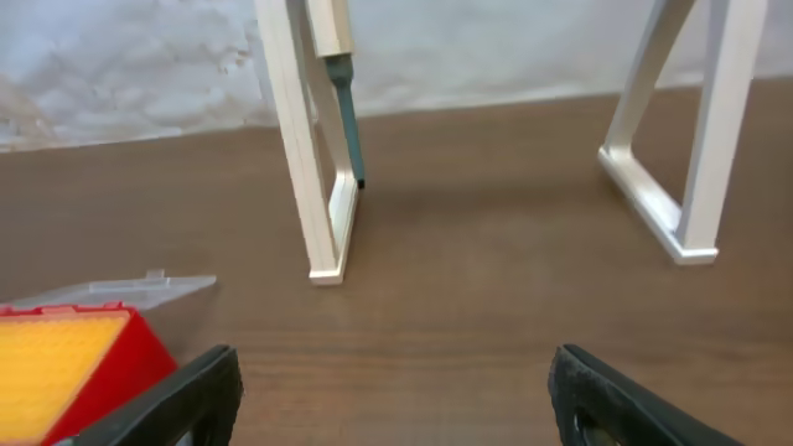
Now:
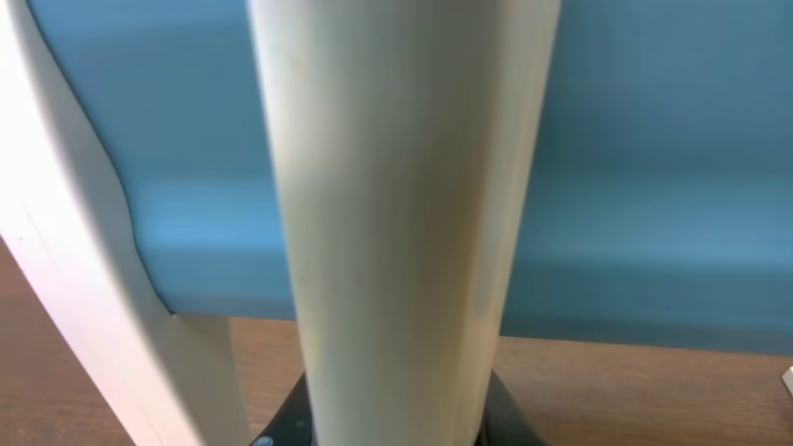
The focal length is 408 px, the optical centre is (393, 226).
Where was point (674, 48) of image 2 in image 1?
out of view
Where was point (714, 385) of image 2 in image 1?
[569, 168]
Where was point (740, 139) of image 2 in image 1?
out of view
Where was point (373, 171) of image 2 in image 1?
out of view
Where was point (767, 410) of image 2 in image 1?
[596, 172]
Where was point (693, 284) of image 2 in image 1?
out of view
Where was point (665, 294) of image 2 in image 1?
out of view
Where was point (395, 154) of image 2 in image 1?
out of view
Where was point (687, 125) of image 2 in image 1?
out of view
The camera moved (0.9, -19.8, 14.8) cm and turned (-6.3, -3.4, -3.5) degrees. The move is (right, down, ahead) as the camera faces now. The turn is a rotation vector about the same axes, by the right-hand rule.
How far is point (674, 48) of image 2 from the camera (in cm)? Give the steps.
Match in image 1: out of view, so can't triangulate
Depth ≈ 4.9 cm
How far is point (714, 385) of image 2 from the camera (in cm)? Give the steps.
Match in image 1: (569, 168)
Lens distortion: small
Corrected for the turn = (569, 168) rotated by (6.3, 3.4, 3.5) degrees = (607, 131)
Disparity in y = 131 - 385 = -254 px
Pixels from centre = 131 - 226 = -95 px
Depth = (focal length * move down - pixels from centre * move ahead) / disparity = (408 * (-19.8) - (-95) * 14.8) / (-254) = (-8078.4 - (-1406)) / (-254) = -6672.4 / (-254) = 26.3 cm
